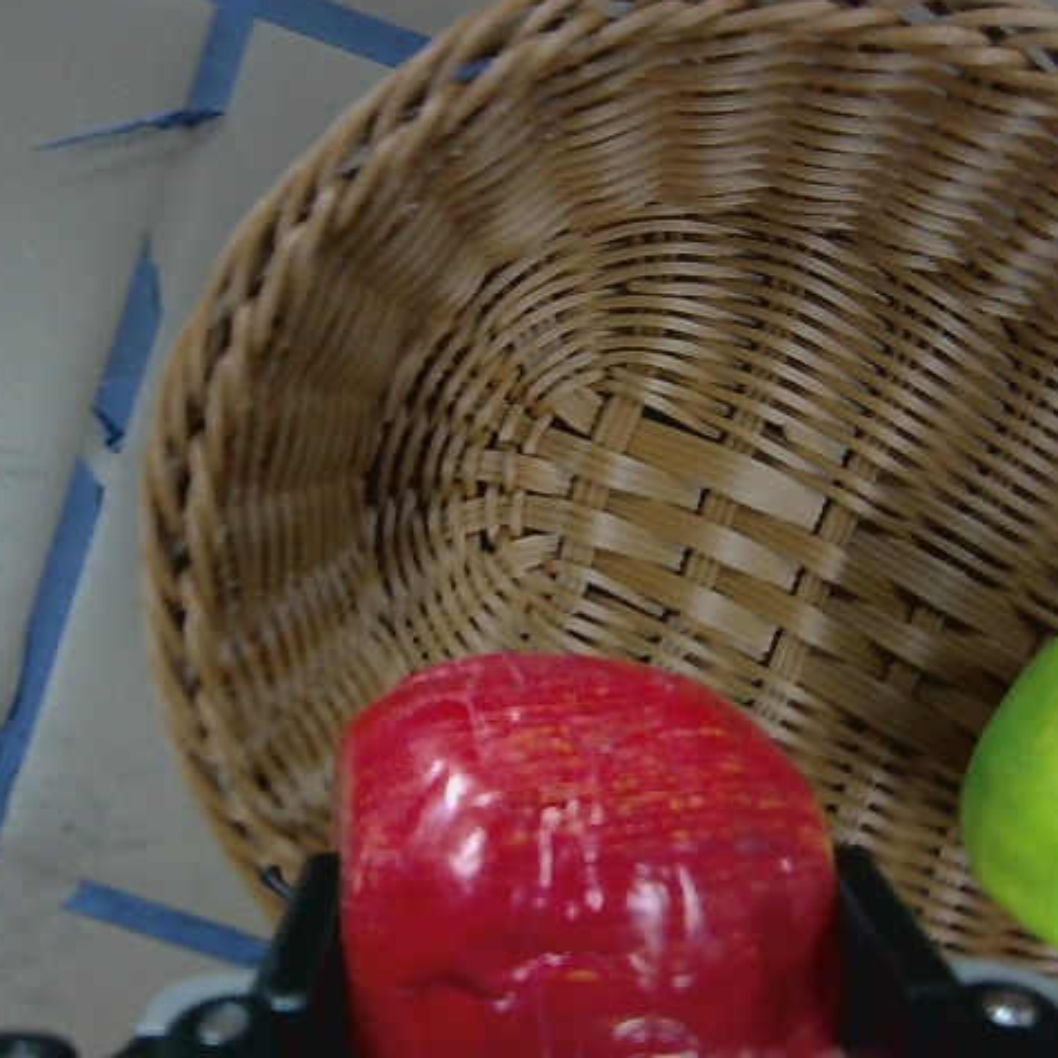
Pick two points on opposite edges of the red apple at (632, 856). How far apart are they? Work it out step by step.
Actual span ≈ 6.8 cm
Edge pixels: (341, 856), (832, 856)
Span in the image = 832 − 341 = 491 px
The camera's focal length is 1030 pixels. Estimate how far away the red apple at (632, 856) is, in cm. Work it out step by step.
Distance = focal length × actual span ÷ span in the image = 1030 × 6.8 ÷ 491 = 14.3 cm
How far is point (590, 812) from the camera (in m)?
0.14
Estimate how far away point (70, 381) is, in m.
0.26
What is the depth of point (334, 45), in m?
0.25
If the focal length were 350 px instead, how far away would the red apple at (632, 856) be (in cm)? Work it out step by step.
Distance = focal length × actual span ÷ span in the image = 350 × 6.8 ÷ 491 = 4.8 cm
